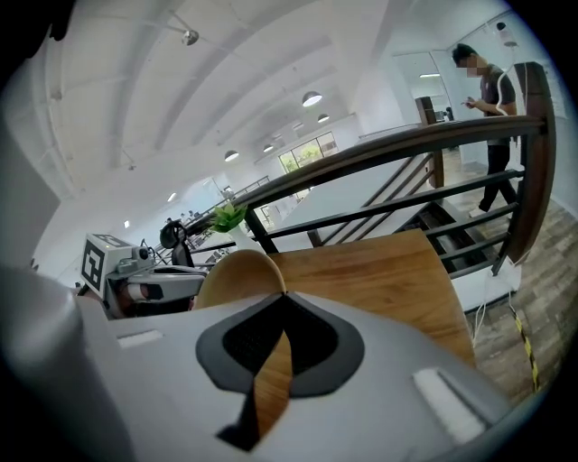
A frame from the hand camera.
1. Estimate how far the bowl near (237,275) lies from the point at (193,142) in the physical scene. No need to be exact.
5.8m
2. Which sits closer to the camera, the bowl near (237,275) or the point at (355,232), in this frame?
the bowl near (237,275)
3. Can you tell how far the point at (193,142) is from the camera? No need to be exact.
3.9m
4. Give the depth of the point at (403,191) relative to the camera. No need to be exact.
1.5m
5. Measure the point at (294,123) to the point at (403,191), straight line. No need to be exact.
5.8m
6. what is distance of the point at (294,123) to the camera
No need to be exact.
5.3m
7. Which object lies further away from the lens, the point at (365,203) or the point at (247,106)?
the point at (247,106)
